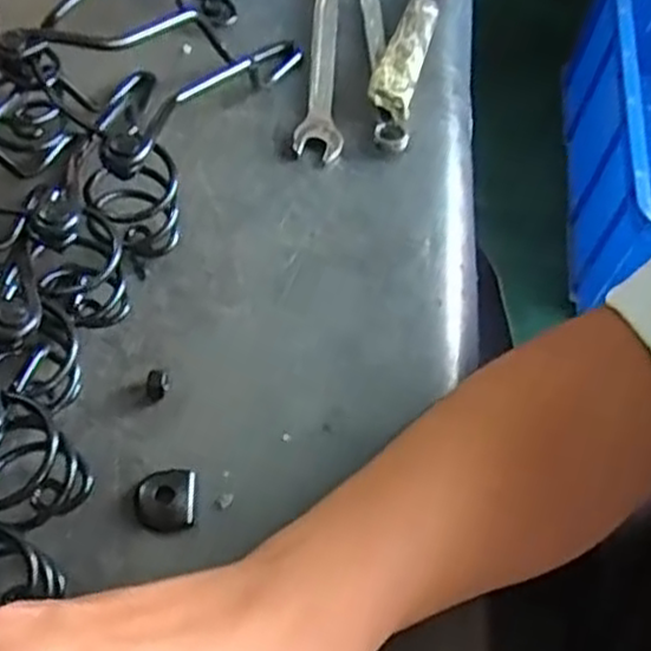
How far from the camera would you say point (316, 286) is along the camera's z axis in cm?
41.9

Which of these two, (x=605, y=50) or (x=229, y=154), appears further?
(x=605, y=50)

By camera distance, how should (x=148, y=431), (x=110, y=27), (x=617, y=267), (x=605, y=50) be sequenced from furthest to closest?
(x=605, y=50) → (x=617, y=267) → (x=110, y=27) → (x=148, y=431)

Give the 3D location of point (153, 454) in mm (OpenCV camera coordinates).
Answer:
(-78, 58, 374)

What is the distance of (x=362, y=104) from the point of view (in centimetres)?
46.2

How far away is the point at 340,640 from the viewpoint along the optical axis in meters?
0.263

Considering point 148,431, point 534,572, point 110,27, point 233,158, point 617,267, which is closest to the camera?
point 534,572

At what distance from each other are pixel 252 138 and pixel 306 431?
0.577 feet

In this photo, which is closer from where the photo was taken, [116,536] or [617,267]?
[116,536]

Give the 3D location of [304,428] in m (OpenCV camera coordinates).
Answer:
(-0.010, 0.047, 0.381)

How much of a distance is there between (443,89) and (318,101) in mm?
76

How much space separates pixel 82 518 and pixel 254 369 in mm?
102

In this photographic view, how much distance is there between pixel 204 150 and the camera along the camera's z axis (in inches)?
17.80

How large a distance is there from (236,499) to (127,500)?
48 mm

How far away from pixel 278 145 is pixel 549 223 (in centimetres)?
102.6

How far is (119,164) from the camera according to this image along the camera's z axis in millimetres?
370

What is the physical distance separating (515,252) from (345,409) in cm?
103.0

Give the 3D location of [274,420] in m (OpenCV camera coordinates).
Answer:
(-0.024, 0.044, 0.384)

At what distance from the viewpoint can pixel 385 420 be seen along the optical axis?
0.385 metres

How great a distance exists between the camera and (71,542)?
353mm

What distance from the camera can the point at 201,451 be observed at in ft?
1.229

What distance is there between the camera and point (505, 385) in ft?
1.194

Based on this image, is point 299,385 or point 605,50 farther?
point 605,50
